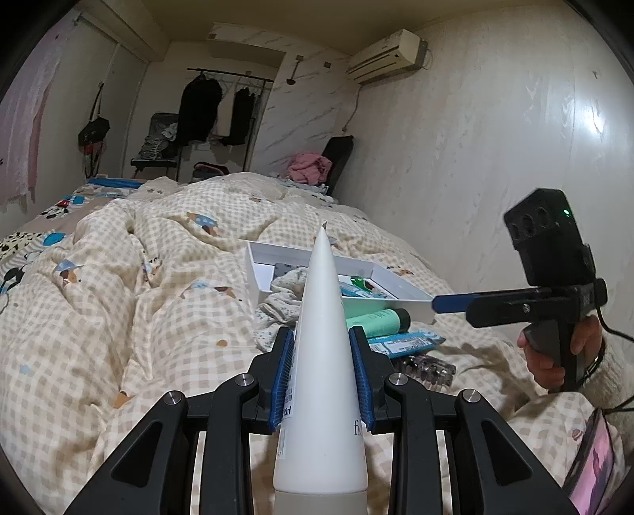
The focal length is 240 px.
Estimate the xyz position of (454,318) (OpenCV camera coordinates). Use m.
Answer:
(0.226, 0.080, 0.362)

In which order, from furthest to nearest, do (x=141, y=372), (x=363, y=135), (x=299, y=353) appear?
1. (x=363, y=135)
2. (x=141, y=372)
3. (x=299, y=353)

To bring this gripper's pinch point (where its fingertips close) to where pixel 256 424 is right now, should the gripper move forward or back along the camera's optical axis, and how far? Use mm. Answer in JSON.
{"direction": "back", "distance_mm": 65}

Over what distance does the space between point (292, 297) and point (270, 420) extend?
15.3 cm

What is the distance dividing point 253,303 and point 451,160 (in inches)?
38.47

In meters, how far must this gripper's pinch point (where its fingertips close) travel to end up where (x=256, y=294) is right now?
0.133

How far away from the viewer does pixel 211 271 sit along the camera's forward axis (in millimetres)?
309

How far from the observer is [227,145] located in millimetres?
2253

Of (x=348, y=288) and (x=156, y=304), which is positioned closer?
(x=156, y=304)

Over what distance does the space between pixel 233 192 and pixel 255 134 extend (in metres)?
1.860

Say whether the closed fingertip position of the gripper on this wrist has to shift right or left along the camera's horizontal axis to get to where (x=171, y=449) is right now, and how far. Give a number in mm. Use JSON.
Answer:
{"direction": "left", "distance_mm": 41}

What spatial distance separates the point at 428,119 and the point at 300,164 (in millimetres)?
959

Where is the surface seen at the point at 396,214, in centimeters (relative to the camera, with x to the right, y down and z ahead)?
(38.2, -28.8, 116.9)

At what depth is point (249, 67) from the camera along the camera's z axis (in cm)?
180.9

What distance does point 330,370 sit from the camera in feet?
0.279

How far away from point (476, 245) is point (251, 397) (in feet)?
2.891

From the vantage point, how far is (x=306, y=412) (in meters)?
0.072

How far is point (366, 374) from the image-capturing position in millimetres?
84

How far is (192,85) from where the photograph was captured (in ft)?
5.039

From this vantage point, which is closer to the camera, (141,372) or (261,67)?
(141,372)

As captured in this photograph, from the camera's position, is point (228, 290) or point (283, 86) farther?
point (283, 86)

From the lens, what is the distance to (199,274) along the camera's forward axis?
0.300m

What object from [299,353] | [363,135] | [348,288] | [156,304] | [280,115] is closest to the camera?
[299,353]

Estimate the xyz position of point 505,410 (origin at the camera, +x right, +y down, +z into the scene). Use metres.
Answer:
(0.177, 0.133, 0.152)

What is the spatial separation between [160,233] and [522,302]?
1.628 feet

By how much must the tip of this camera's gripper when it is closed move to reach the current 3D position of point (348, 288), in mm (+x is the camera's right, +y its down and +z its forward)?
(43, -8, 238)

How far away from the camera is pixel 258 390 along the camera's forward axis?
3.02 inches
